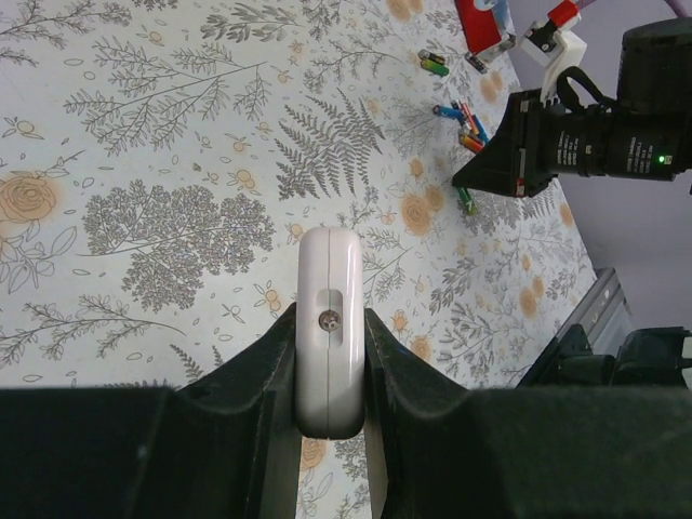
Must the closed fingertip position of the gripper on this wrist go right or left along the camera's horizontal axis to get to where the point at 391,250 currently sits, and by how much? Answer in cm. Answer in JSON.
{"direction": "right", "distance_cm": 5.4}

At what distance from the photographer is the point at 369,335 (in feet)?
0.368

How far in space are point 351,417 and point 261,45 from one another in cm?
35.5

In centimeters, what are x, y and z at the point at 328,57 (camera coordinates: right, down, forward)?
(-0.9, -20.2, 41.4)

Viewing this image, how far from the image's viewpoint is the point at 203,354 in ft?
0.931

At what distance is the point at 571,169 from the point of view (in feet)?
1.275

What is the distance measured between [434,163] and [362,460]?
321 mm

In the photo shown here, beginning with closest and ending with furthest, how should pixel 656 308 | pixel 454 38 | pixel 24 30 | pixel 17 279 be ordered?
pixel 17 279
pixel 24 30
pixel 454 38
pixel 656 308

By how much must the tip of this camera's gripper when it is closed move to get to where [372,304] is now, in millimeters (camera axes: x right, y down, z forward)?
(33, 19, 236)

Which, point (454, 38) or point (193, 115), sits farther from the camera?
point (454, 38)

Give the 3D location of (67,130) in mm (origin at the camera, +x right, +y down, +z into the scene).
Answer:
(-167, -83, 260)

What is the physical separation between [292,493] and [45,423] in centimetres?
9.7

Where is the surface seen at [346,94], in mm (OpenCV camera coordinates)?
(9, -168, 421)

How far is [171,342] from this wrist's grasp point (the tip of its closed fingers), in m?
0.166

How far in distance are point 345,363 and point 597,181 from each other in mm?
744

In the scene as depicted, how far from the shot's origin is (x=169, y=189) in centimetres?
29.2

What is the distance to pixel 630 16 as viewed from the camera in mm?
587

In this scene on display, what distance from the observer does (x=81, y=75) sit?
0.891 ft

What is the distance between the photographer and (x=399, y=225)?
16.87 inches

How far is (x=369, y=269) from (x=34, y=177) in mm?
259

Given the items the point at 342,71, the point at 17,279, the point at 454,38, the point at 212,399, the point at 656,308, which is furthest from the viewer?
the point at 656,308

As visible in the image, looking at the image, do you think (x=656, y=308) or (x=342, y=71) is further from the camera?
(x=656, y=308)

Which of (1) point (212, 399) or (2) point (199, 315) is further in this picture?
(2) point (199, 315)

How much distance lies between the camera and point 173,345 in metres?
0.273

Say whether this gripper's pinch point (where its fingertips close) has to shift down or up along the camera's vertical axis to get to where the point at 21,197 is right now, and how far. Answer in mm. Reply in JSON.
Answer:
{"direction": "up", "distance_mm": 56}

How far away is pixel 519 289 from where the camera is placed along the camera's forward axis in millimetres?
543

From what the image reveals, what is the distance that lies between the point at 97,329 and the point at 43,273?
1.70 inches
